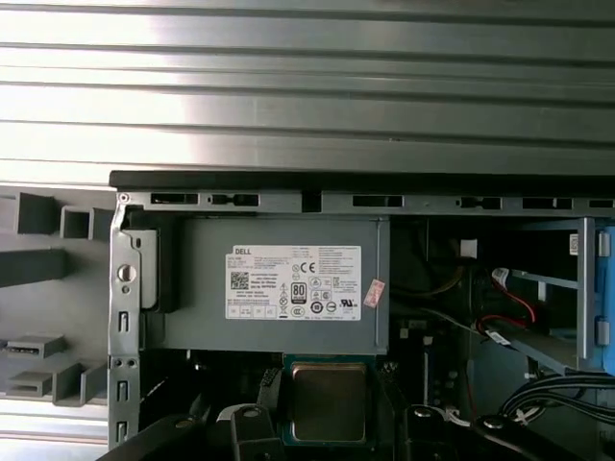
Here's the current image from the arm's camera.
The scene depth at the spot at pixel (x=538, y=138) is 368 millimeters.
The scene depth at the spot at pixel (x=436, y=376) is 347 millimeters.
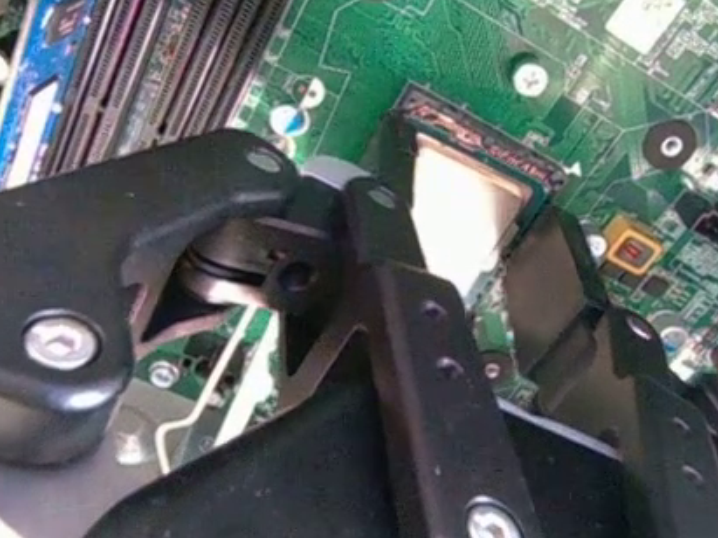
The scene depth at the spot at pixel (x=238, y=250) is 108 millimeters.
The scene depth at the spot at pixel (x=233, y=287) is 110 millimeters.
